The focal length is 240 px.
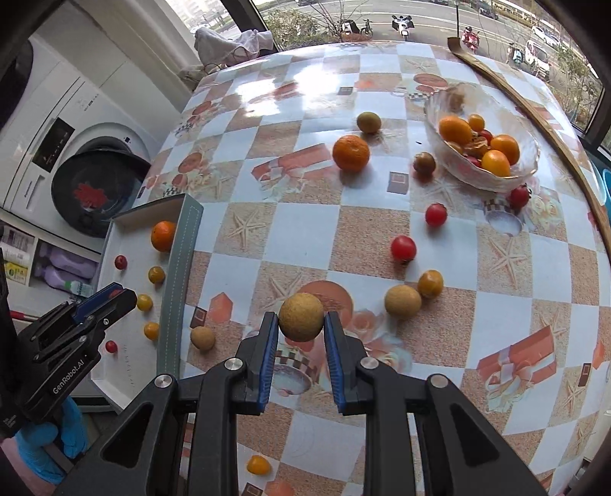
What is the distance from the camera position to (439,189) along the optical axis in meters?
0.19

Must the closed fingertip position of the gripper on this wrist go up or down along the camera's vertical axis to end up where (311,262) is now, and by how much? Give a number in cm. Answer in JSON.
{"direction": "up", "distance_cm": 3.5}

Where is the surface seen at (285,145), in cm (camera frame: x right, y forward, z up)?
(-1.7, 26.1, 14.0)

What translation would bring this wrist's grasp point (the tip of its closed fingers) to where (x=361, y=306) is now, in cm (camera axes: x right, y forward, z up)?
(4.9, 5.3, -0.1)

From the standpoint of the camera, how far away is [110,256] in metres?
0.31

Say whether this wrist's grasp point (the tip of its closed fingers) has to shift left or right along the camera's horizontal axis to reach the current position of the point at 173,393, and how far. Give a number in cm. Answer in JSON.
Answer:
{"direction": "left", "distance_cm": 4.2}

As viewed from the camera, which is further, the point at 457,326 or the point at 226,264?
the point at 226,264

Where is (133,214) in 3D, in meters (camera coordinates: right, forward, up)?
(-0.264, 0.300, 0.073)

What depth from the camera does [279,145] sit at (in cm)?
26.4

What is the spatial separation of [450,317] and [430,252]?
0.188 ft

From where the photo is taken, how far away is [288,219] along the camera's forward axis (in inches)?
8.98

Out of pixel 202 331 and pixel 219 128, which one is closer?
pixel 202 331

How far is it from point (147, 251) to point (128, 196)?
79.8 cm

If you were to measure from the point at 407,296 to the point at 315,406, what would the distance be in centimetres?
11.7

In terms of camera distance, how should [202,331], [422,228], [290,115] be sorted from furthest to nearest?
[290,115]
[202,331]
[422,228]

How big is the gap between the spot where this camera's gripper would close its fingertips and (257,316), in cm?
9.1

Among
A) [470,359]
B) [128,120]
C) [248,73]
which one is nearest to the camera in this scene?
[470,359]

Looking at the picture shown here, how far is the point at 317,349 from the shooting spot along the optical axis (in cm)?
18.3

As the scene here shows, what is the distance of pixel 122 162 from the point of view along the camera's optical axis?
18.69 inches

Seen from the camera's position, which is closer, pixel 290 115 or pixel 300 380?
pixel 300 380

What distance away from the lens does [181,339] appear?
231mm

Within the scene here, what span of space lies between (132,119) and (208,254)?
1005mm

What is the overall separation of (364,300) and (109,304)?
20.8 cm

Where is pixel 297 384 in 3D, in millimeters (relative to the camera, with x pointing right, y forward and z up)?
(-2, 180, -105)

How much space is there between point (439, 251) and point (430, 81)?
0.27m

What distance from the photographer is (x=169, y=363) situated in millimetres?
207

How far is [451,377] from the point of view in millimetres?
140
